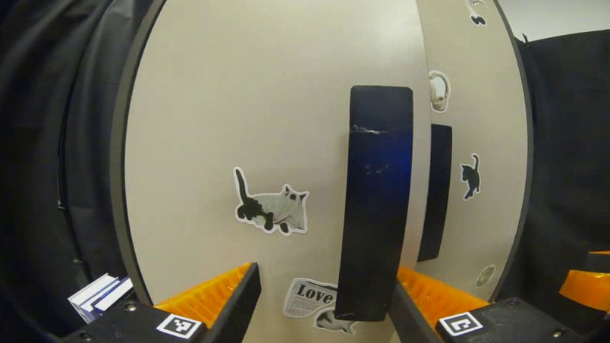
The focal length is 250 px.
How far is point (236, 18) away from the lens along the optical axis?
149 millimetres

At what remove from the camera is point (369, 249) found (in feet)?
0.371

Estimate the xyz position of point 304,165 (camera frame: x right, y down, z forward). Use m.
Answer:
(0.000, -0.004, 0.147)

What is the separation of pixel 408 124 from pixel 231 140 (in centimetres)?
10.9

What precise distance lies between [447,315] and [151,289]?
24.2cm

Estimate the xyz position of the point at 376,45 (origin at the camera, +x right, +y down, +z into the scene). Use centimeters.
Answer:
(4.6, -9.4, 13.4)

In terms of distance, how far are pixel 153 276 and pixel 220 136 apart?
162 millimetres

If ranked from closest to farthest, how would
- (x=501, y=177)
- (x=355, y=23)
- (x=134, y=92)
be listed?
(x=355, y=23) → (x=134, y=92) → (x=501, y=177)

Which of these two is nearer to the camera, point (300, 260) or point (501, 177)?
point (300, 260)

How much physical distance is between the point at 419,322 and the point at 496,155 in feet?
0.837

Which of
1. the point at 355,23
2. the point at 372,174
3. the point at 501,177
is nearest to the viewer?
the point at 372,174

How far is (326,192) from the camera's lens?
14.6cm

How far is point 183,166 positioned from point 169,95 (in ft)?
0.212

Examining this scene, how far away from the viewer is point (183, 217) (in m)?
0.162

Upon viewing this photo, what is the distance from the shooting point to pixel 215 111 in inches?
6.07

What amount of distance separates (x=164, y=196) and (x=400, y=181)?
16.5cm

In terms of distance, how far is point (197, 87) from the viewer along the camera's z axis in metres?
0.155

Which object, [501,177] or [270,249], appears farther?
[501,177]

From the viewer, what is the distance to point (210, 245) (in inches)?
6.31

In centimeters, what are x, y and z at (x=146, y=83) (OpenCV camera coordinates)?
(-13.7, -8.3, 16.3)

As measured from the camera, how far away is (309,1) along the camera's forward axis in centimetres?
14.0

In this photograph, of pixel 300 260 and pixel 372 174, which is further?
pixel 300 260

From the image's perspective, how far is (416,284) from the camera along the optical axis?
11.1 cm
